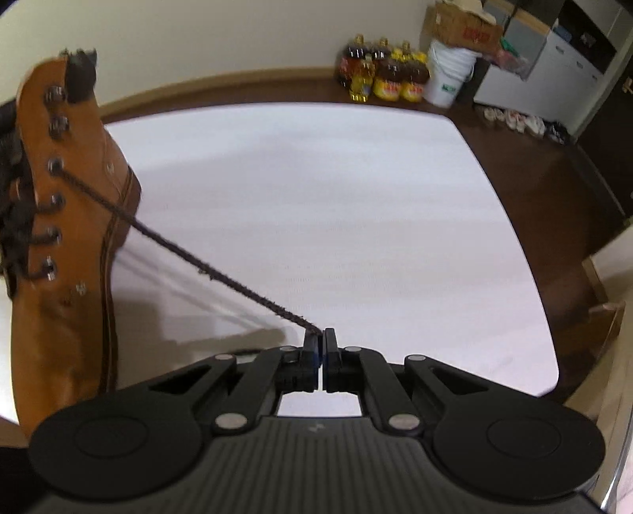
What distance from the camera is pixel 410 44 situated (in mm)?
1412

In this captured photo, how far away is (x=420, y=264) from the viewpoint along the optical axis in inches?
9.10

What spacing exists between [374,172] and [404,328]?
6.21 inches

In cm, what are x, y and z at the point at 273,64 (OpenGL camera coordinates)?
(-26.8, 119.6, -139.5)

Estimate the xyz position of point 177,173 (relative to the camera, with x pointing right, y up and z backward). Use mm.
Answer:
(-143, 97, -262)

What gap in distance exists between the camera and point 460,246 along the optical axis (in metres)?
0.245

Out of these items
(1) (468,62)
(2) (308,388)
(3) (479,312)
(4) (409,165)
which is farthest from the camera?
(1) (468,62)

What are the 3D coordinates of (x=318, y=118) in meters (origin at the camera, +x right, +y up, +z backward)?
(-0.001, 0.181, -0.320)

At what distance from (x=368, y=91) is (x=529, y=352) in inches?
66.68

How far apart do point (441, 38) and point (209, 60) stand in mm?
1350

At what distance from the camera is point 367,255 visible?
230mm

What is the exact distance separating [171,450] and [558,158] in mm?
2608

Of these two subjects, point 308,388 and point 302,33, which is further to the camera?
point 302,33

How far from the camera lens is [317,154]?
285 millimetres

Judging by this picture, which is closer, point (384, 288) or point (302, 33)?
point (384, 288)

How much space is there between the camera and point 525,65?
1.201 metres

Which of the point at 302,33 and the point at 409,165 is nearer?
the point at 409,165

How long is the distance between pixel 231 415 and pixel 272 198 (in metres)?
0.218

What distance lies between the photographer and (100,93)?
1112 millimetres

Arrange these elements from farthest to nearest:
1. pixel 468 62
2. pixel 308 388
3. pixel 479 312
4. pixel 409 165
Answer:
pixel 468 62, pixel 409 165, pixel 479 312, pixel 308 388

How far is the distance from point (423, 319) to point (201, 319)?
166 millimetres

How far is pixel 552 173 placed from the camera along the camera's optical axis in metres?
1.401

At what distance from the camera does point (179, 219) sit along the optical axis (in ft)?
0.769
